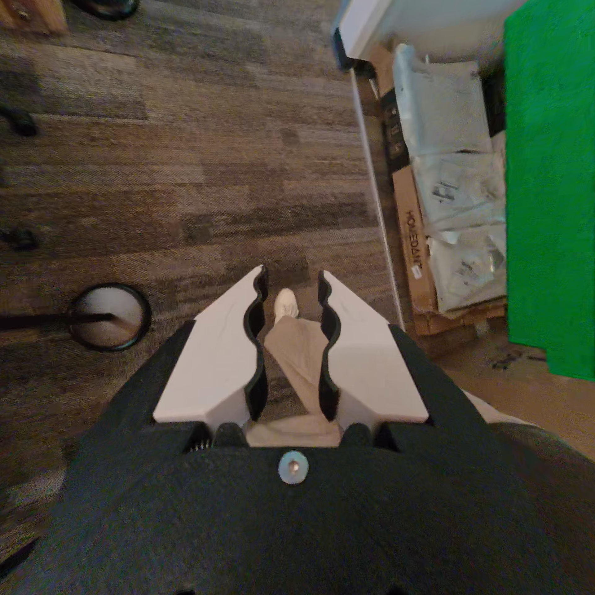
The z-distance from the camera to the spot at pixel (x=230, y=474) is 1.9 inches.
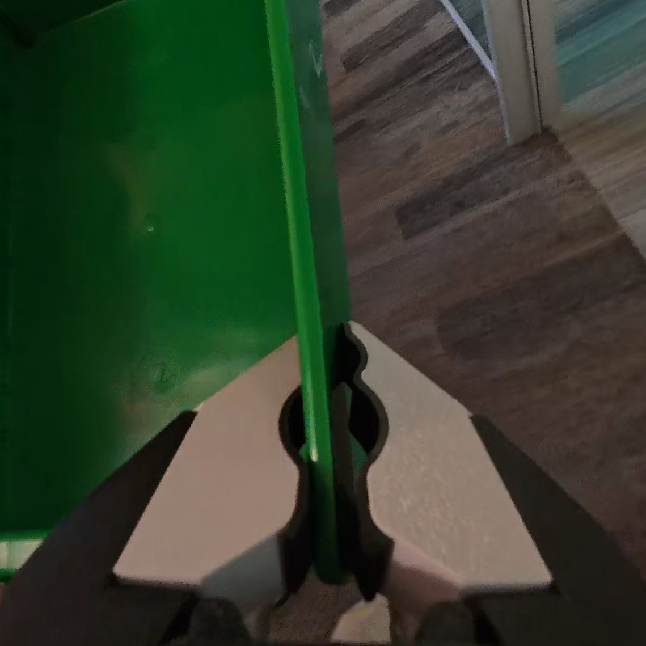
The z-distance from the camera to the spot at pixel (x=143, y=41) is 10.0 inches.
